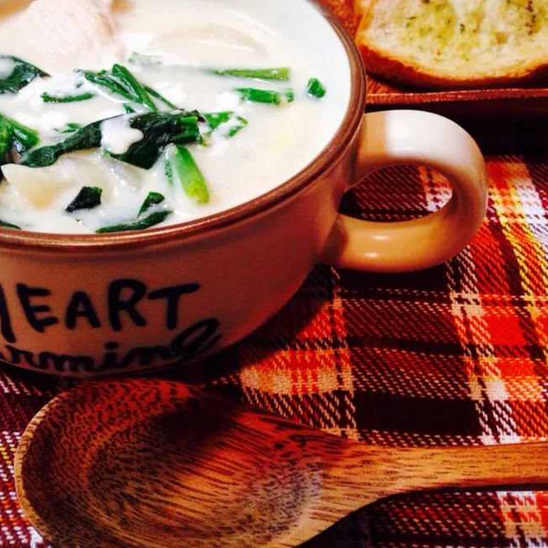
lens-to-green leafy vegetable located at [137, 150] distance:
25.7 cm
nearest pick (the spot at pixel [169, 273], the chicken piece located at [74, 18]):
the spot at pixel [169, 273]
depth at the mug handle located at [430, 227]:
26.7 cm
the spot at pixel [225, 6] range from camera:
30.9 cm
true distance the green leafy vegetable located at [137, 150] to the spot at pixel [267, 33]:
6.6 cm
